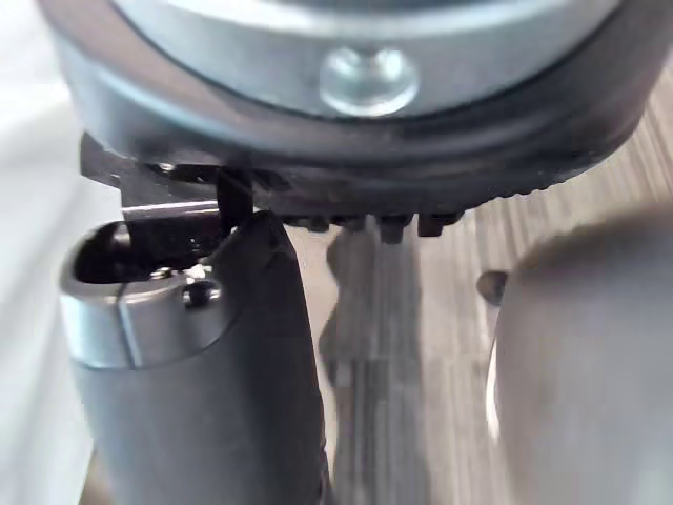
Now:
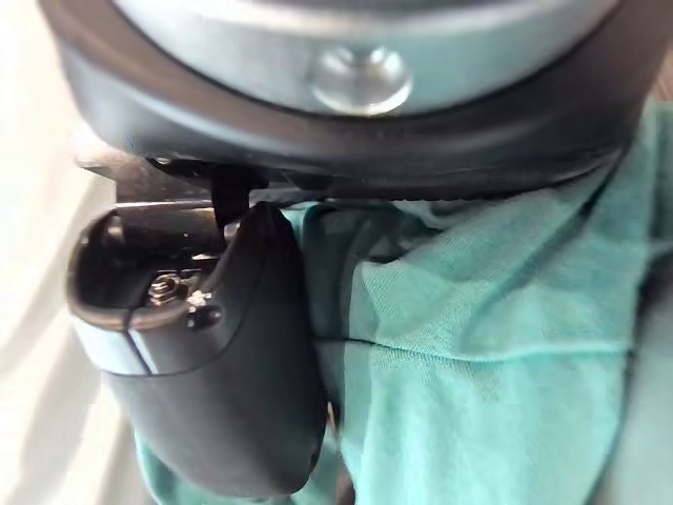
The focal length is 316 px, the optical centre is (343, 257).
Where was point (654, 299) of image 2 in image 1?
out of view
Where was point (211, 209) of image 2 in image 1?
moved
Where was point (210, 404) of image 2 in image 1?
moved
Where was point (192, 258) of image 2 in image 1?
moved
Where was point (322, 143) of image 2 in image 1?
moved
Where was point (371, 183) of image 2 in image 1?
on the gripper
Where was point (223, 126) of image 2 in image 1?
moved
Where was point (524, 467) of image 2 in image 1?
out of view
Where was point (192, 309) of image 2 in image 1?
moved
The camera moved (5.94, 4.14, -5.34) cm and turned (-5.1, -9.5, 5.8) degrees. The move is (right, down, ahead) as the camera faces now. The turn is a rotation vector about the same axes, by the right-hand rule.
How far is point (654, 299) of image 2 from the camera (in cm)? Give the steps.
In image 1: out of view, so can't triangulate
Estimated depth ≈ 5.9 cm
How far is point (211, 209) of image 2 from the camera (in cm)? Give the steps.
In image 1: it moved, so can't triangulate
Estimated depth ≈ 5.8 cm
